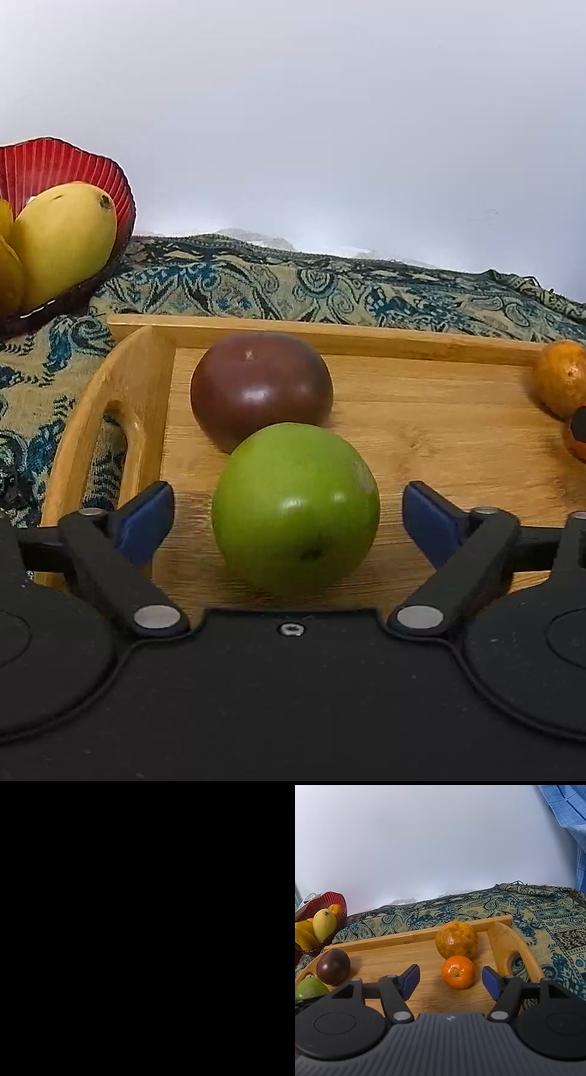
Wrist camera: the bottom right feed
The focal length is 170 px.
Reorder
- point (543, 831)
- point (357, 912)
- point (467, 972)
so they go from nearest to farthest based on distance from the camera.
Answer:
point (467, 972) → point (543, 831) → point (357, 912)

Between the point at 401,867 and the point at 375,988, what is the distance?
0.487 meters

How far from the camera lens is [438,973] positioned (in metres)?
0.203

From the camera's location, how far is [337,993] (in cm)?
7.0

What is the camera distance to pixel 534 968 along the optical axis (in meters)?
0.134

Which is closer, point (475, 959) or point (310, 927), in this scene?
point (475, 959)

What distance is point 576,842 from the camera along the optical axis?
371mm

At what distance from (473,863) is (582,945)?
1.275 feet

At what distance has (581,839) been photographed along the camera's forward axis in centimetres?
30.9

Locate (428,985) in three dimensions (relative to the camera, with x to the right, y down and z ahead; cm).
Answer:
(-1.5, 6.6, 19.1)

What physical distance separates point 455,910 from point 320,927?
33.6 centimetres

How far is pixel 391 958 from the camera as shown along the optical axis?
24.9cm

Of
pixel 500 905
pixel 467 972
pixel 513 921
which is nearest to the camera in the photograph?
pixel 467 972

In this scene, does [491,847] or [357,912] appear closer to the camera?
[491,847]

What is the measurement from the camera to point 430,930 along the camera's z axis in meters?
0.259

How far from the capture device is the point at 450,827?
42.0 cm

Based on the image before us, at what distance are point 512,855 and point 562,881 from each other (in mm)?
219

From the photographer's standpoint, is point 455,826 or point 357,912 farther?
point 357,912

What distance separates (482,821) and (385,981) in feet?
1.600

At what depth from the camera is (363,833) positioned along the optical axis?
43.9 centimetres

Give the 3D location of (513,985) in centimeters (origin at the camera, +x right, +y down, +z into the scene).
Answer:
(3.9, 3.0, 8.1)

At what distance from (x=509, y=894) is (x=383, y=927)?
30.6 cm

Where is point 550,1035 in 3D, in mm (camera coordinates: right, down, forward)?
(37, 36, 39)
